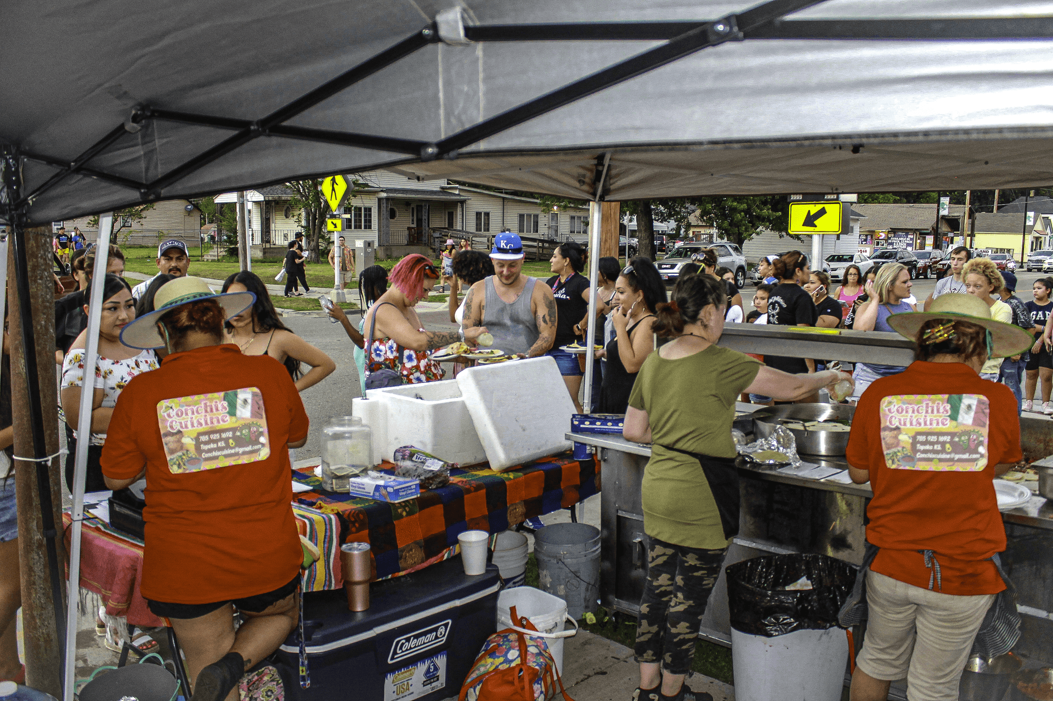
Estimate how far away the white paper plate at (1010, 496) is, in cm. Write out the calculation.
Edges: (995, 493), (1031, 493)
True size ~ 14.7 cm
Size in pixels = 1031 - 995 = 36 px
Focal length ~ 780 px
Distance from the camera = focal length * true size / size in pixels = 780 * 14.7 / 36 = 318.5 cm
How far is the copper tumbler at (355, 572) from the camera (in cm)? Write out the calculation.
Edges: (354, 542), (357, 611)
True size ~ 27.5 cm
Size in pixels = sqrt((357 - 354)**2 + (611 - 542)**2) = 69 px
Distance from the camera = focal length * true size / size in pixels = 780 * 27.5 / 69 = 310.9 cm
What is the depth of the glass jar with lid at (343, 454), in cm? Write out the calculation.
Edges: (346, 416), (346, 492)
True size ~ 36.4 cm
Size in pixels = 492 - 416 = 76 px
Distance from the camera = focal length * true size / size in pixels = 780 * 36.4 / 76 = 373.6 cm
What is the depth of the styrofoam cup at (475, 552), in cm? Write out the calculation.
Edges: (473, 529), (473, 575)
True size ~ 20.2 cm
Size in pixels = 575 - 529 = 46 px
Distance from the camera = focal length * true size / size in pixels = 780 * 20.2 / 46 = 342.5 cm
